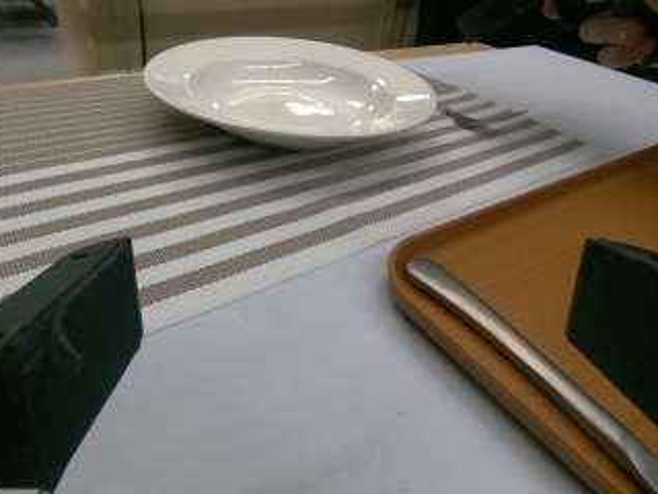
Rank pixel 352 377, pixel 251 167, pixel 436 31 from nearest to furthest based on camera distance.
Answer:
pixel 352 377
pixel 251 167
pixel 436 31

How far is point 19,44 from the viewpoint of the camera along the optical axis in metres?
2.536

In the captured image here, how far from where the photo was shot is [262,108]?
34.8cm

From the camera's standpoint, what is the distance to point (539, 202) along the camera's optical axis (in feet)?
0.934

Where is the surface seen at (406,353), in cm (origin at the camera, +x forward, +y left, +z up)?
(18.3, -3.1, -4.3)

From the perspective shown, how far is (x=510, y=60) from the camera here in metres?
0.603

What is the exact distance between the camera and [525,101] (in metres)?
0.469

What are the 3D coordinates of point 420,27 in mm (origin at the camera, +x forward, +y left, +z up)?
(1675, -338, 816)

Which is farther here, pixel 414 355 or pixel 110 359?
pixel 414 355

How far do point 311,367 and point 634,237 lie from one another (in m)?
0.220

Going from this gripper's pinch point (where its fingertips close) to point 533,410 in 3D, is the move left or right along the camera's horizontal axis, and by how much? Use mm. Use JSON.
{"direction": "right", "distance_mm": 65}

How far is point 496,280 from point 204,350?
0.469 feet

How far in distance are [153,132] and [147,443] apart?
0.758 feet

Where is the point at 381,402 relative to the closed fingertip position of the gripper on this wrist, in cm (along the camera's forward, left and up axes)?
(5.2, -1.5, -5.5)

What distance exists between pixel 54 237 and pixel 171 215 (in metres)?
0.057

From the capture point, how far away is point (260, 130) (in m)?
0.251

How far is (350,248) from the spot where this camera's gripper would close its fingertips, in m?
0.122

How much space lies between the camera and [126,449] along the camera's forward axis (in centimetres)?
13.7

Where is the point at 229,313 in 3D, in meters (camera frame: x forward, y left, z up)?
(0.187, 0.042, -0.028)

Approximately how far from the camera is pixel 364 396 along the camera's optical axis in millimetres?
165

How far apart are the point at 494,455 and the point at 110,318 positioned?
0.441 feet

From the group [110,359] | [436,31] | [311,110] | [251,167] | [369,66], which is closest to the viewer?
[110,359]

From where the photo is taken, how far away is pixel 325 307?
0.198 metres

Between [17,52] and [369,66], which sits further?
[17,52]

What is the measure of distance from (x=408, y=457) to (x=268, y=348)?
0.064 m

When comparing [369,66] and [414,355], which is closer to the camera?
[414,355]

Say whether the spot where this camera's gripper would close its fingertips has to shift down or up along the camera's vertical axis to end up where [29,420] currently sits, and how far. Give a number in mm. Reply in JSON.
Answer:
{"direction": "down", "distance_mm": 21}
